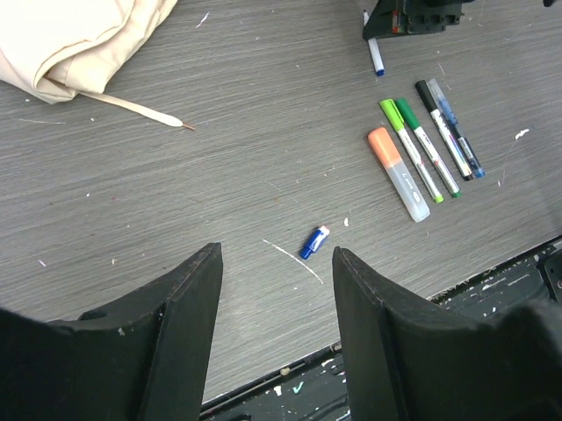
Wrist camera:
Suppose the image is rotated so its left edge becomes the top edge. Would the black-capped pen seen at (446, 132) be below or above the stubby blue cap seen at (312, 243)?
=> Below.
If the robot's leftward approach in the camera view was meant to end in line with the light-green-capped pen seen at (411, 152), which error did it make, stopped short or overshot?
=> Overshot.
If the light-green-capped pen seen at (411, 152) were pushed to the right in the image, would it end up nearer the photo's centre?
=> No.
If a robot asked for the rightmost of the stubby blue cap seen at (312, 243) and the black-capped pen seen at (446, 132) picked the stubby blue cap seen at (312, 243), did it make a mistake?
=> Yes.
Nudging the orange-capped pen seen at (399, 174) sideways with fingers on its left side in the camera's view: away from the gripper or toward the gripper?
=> Away from the gripper.
